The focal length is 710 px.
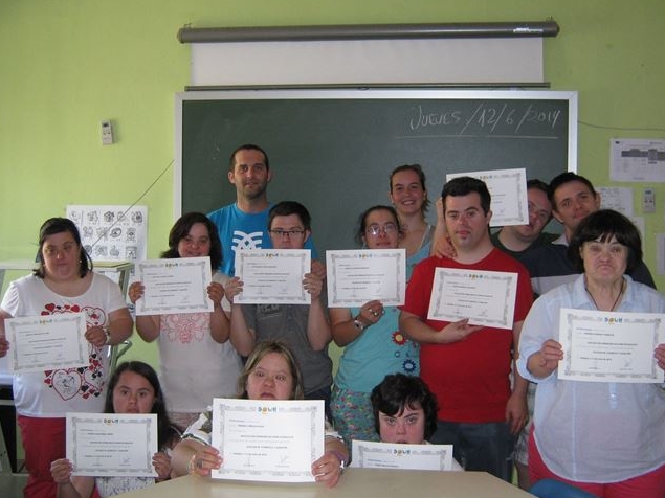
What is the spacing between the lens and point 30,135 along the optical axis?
4510mm

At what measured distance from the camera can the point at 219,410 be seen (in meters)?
2.05

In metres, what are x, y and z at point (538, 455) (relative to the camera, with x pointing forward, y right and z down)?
(2.43, 0.71, 0.71)

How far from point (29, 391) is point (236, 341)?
2.88 ft

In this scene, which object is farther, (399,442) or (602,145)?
(602,145)

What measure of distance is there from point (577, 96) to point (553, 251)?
4.28 ft

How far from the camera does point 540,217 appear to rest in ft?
11.1

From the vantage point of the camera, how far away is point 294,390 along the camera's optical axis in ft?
7.94

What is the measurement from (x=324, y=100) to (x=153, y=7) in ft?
4.05

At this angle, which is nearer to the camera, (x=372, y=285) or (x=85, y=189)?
(x=372, y=285)

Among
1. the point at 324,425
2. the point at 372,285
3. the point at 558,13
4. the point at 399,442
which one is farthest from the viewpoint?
the point at 558,13

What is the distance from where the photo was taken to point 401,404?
256 cm

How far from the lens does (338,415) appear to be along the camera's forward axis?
3040 millimetres

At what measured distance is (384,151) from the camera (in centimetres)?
411

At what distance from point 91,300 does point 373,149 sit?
5.96ft

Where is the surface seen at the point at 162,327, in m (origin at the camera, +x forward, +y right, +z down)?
(3.14, -0.74, 0.35)

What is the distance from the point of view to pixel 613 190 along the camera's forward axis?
4.05 metres

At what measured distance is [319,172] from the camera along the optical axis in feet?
13.6

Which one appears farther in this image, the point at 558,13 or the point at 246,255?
the point at 558,13

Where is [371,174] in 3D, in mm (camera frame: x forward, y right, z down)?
(4133, 227, -438)

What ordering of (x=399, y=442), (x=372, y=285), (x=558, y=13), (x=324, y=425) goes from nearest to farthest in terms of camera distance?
(x=324, y=425) < (x=399, y=442) < (x=372, y=285) < (x=558, y=13)

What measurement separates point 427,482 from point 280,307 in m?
1.33

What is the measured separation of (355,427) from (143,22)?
283 centimetres
